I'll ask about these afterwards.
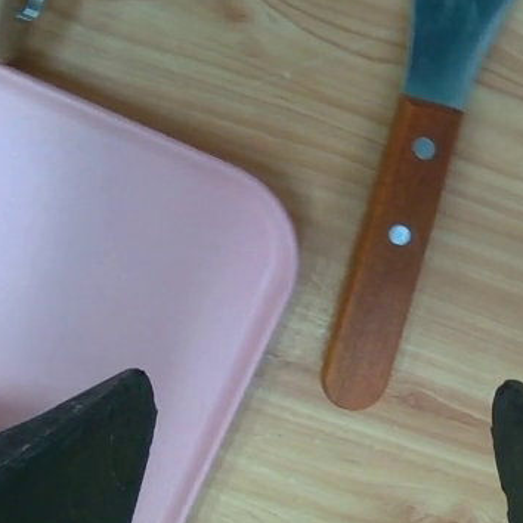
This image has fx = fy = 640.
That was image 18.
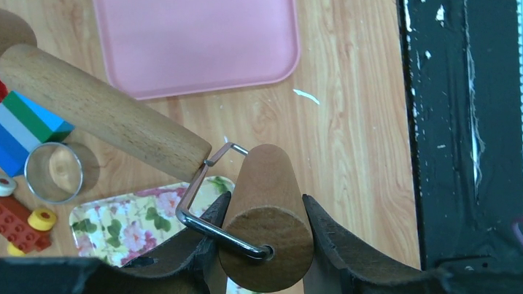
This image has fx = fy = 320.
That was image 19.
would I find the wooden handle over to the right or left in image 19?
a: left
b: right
a
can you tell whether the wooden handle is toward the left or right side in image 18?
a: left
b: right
b
